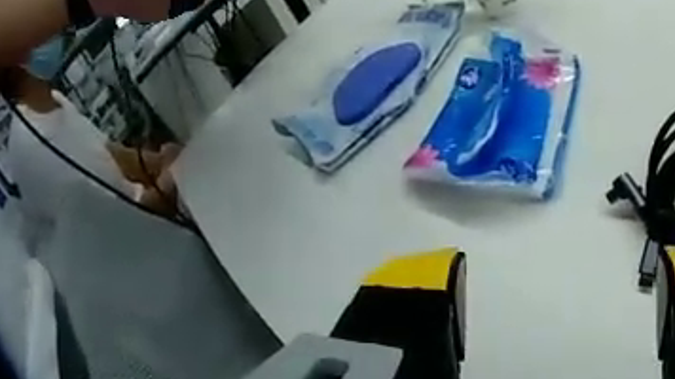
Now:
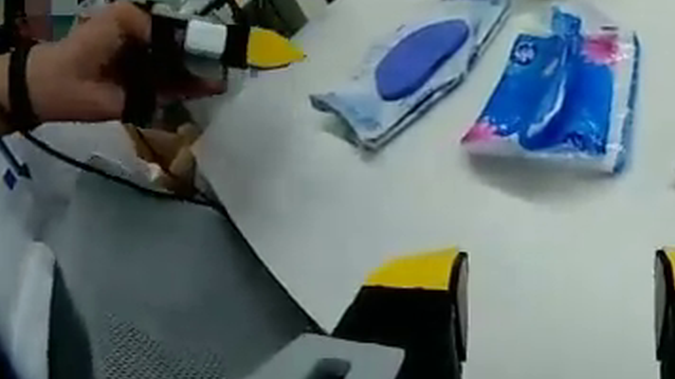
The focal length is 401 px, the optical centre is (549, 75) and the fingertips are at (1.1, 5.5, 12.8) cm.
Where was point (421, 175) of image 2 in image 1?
[367, 198]
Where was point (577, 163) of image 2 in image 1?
[506, 190]
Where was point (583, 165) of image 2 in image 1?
[512, 191]
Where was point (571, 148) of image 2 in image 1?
[501, 175]
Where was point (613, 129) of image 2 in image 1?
[545, 154]
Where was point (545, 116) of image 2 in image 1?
[476, 144]
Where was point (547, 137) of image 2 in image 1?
[479, 163]
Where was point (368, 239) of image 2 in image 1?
[324, 260]
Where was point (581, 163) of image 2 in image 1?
[510, 190]
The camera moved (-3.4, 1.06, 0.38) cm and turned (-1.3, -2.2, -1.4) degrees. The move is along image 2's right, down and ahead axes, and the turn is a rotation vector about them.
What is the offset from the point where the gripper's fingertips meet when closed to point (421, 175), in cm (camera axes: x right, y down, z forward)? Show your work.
In image 1: (367, 198)
Lens distortion: too large to triangulate
Depth ~ 26.5 cm
Right of the camera ~ -9.0 cm
Down from the camera ~ 7.0 cm
Offset = (right, down, depth) - fingertips = (-9.0, 7.0, 26.5) - (1.1, 5.5, 12.8) = (-10.1, 1.5, 13.7) cm
Would closing now pinch that exact spot? no
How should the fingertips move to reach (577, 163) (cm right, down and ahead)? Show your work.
In image 1: (506, 190)
Lens distortion: small
Corrected for the turn = (506, 190) rotated by (1.3, 2.2, 1.4) degrees = (519, 179)
Disparity in x = 519 - 577 = -58 px
Pixels from centre = 519 - 549 = -30 px
Depth = (focal length * move right - pixels from centre * move ahead) / disparity = (401 * (-3.4) - (-30) * 0.38) / (-58) = (-1363.4 - (-11.4)) / (-58) = -1352 / (-58) = 23.3 cm
Right of the camera ~ 1.7 cm
Down from the camera ~ 5.3 cm
Offset = (right, down, depth) - fingertips = (1.7, 5.3, 23.3) - (1.1, 5.5, 12.8) = (0.6, -0.2, 10.5) cm
Would closing now pinch that exact spot? no
